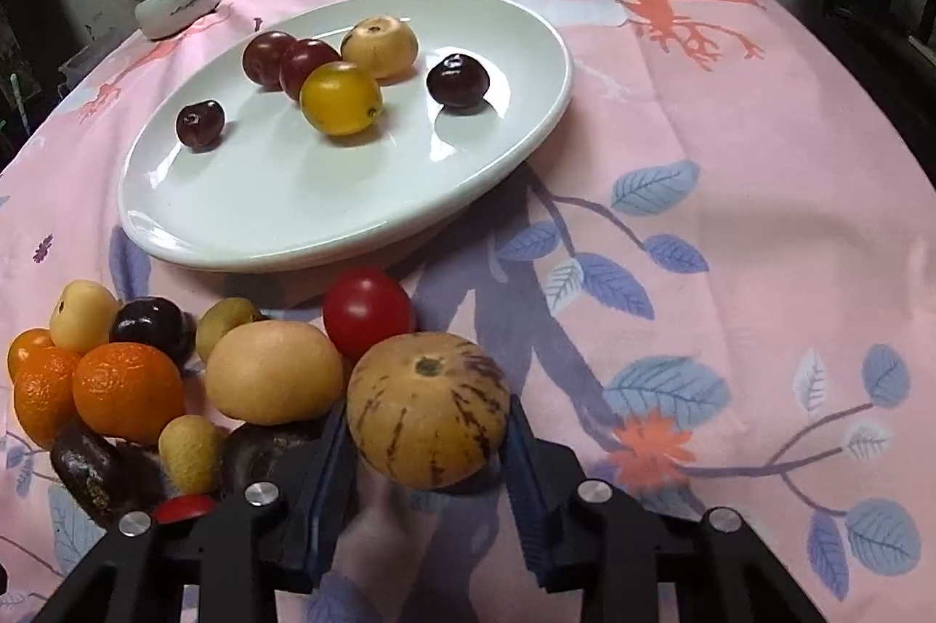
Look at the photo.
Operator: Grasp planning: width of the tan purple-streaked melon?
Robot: About 1.6 inches, judging by the image.
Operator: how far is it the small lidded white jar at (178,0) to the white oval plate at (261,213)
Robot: Best guess: 20.0 inches.
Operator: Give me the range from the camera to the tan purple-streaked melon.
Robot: Looks like 3.8 inches.
